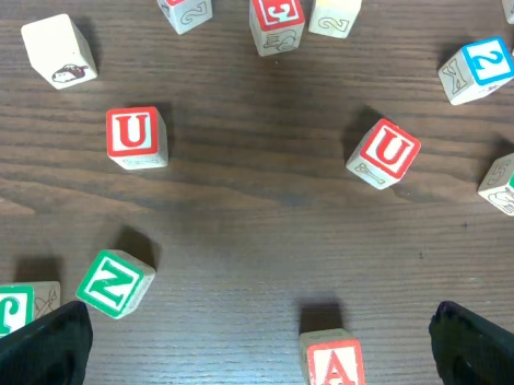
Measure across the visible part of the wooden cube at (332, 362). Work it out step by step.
Real span ≈ 3.3 cm
Edge pixels: (302, 366), (362, 359)
Span in pixels = sqrt((362 - 302)^2 + (366 - 359)^2) = 60 px
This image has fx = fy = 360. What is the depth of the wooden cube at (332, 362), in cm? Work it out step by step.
Depth = focal length * real span / span in pixels = 360 * 3.3 / 60 = 19.8 cm
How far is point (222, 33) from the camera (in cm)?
25.7
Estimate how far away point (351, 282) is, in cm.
23.2
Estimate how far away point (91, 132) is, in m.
0.241
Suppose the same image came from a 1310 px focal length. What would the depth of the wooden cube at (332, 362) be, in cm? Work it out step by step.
Depth = focal length * real span / span in pixels = 1310 * 3.3 / 60 = 72.0 cm
